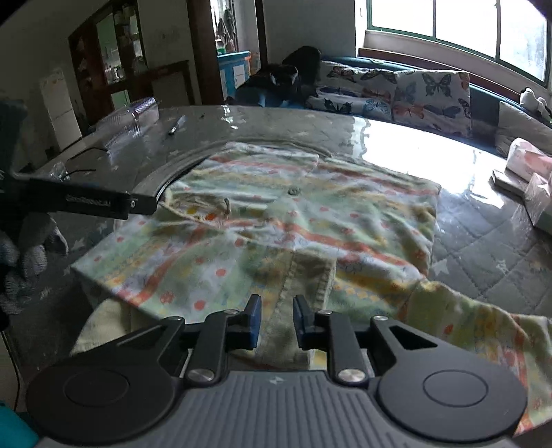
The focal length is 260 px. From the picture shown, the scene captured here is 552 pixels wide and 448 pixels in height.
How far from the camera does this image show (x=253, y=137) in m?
0.43

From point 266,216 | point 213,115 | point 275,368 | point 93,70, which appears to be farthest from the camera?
point 93,70

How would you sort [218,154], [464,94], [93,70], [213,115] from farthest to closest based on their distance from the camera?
[93,70] > [464,94] > [213,115] > [218,154]

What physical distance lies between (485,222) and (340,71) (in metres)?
1.73

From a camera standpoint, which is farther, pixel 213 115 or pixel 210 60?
pixel 210 60

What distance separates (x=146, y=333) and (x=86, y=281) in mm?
183

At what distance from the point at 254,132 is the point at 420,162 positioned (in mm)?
303

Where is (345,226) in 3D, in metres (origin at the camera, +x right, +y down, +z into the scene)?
(0.066, -0.012, 0.243)

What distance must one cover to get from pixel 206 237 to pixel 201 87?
2.73m

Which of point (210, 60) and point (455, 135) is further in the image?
point (210, 60)

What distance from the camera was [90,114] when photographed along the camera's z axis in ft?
10.78

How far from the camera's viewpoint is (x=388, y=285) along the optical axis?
17.8 centimetres

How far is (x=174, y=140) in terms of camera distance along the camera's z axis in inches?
18.38

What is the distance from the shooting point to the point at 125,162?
0.42m

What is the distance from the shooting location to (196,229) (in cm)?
23.7

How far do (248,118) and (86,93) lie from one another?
4685 mm

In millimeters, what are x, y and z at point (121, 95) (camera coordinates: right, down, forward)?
(-2582, -2393, 3177)

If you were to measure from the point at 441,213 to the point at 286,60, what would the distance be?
74.12 inches

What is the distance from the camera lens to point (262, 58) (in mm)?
1852

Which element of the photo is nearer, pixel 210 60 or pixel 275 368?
pixel 275 368

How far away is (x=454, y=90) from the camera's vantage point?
1.18 metres

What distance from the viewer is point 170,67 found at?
2055 mm

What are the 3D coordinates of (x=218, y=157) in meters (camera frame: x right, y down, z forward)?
(-0.089, -0.126, 0.373)
